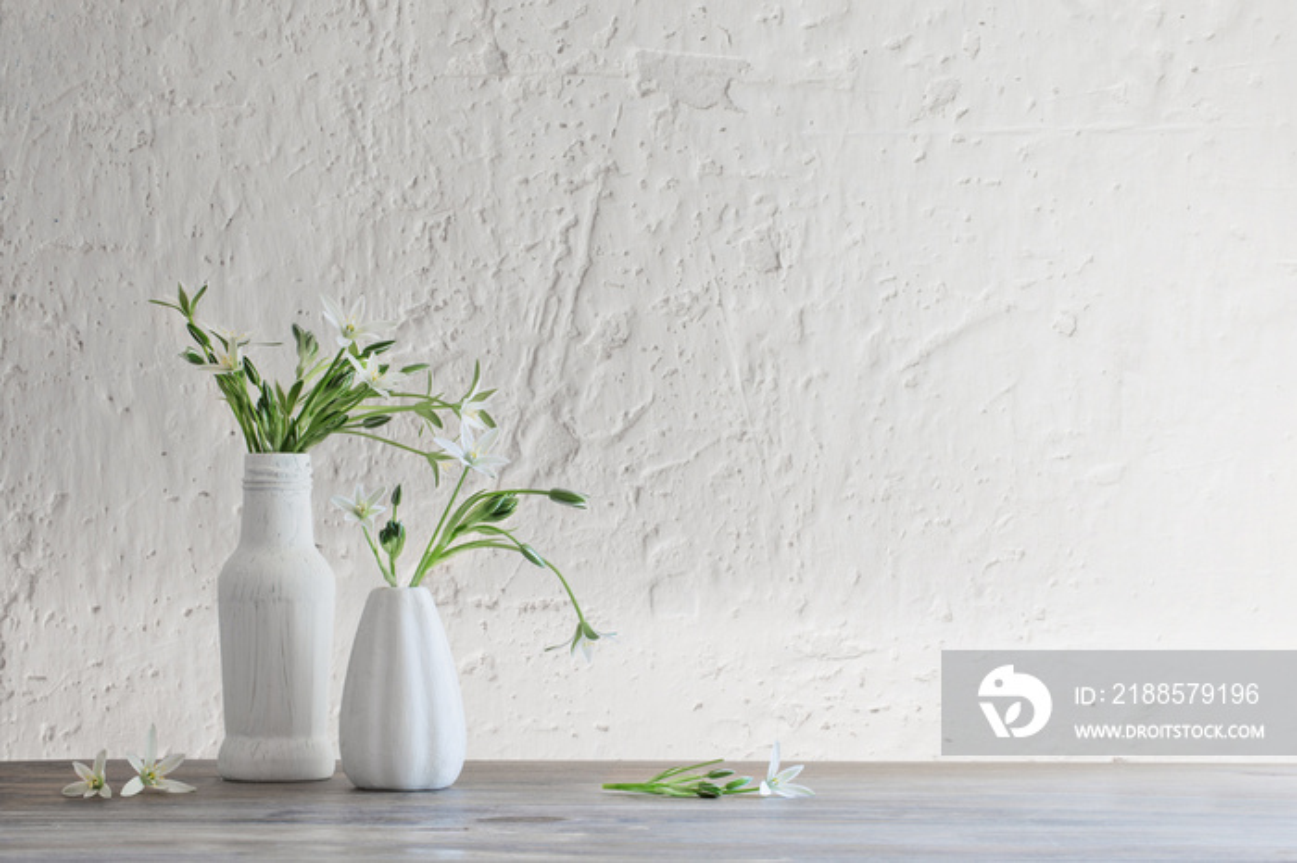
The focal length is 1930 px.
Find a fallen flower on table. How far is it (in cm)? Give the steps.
Location: (712, 782)
Edges: (604, 784), (810, 789)
Span in pixels = sqrt((810 - 604)^2 + (789 - 784)^2) = 206 px
Actual span: about 12.0 cm
Depth = focal length * actual span / span in pixels = 1930 * 12.0 / 206 = 112.4 cm
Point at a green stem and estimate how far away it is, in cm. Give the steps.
Location: (436, 534)
Edges: (415, 584), (465, 467)
Span in pixels = sqrt((465 - 415)^2 + (584 - 467)^2) = 127 px
Actual span: about 7.6 cm
Depth = focal length * actual span / span in pixels = 1930 * 7.6 / 127 = 115.5 cm
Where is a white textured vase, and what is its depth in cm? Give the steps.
Location: (277, 630)
Edges: (277, 456), (277, 778)
Span in pixels = 778 - 456 = 322 px
Actual span: about 19.2 cm
Depth = focal length * actual span / span in pixels = 1930 * 19.2 / 322 = 115.1 cm
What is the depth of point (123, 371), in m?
1.388
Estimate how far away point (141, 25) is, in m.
1.414
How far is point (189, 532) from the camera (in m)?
1.381
